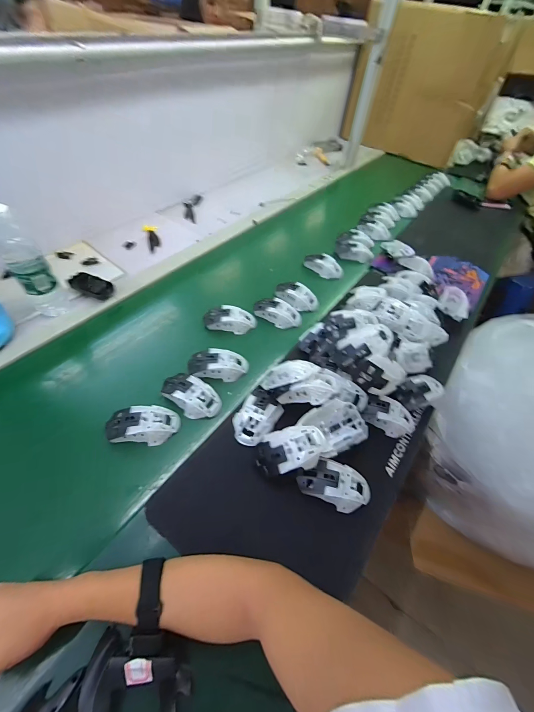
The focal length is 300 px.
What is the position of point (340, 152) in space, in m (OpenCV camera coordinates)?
(0.360, -0.998, 1.485)

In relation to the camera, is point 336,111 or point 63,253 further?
point 336,111

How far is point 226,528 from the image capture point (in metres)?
0.463

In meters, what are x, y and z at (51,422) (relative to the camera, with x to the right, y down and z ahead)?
(-0.514, 0.159, 0.722)

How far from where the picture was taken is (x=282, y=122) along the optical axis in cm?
131.8

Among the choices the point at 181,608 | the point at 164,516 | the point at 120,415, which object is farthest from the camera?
the point at 120,415

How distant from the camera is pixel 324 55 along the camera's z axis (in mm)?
1217

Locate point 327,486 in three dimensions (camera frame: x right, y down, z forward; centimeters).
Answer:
(9.2, 19.8, 46.0)

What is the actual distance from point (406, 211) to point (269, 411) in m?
1.004

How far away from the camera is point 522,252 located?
1.444 metres

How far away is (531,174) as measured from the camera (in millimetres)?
1152

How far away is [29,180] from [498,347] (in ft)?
3.648

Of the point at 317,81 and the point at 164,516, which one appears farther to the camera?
the point at 317,81

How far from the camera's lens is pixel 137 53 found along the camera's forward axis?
723 millimetres

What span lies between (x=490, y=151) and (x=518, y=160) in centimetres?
33.0

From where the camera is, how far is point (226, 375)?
1.977ft

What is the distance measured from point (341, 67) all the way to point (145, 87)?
3.453ft

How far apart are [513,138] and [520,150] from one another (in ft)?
0.303

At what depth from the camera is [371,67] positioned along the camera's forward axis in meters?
1.110

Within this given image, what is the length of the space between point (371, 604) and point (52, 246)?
1.536 m

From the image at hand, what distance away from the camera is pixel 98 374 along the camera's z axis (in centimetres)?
76.4

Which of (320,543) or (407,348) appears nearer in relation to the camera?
(320,543)

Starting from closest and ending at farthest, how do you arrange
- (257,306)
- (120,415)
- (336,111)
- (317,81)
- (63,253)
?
(120,415)
(257,306)
(63,253)
(317,81)
(336,111)
